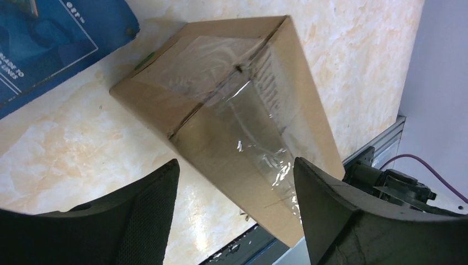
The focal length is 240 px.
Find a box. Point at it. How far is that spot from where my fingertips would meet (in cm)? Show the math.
Where the fingertips would meet: at (237, 163), depth ≈ 14.9 cm
Box: at (221, 90), depth ≈ 11.5 cm
Forward = object depth − fingertip depth = 11.5 − 14.9 = -3.4 cm
Right of the fingertips ≈ -0.8 cm
Down from the fingertips ≈ -3.9 cm
Distance = √(forward² + right² + down²) = √((-3.4)² + (-0.8)² + (-3.9)²) = 5.2 cm
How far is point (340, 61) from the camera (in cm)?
39.8
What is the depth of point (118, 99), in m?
0.18
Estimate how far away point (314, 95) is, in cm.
16.5
